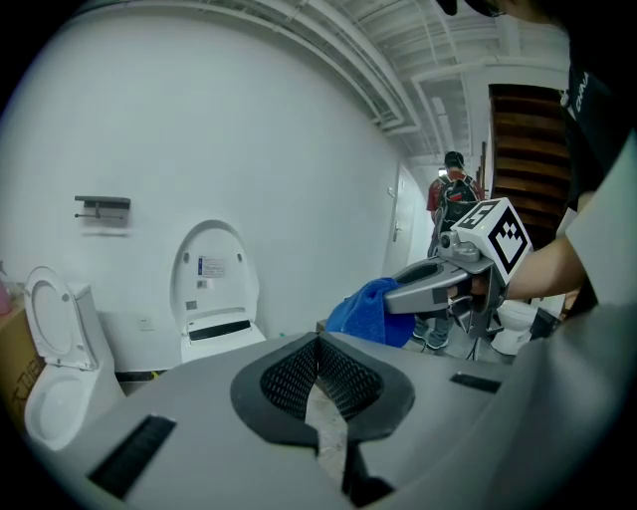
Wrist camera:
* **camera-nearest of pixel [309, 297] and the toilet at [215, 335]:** the toilet at [215, 335]
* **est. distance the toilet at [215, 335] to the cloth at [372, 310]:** 74.8 centimeters
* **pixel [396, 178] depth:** 205.3 centimeters
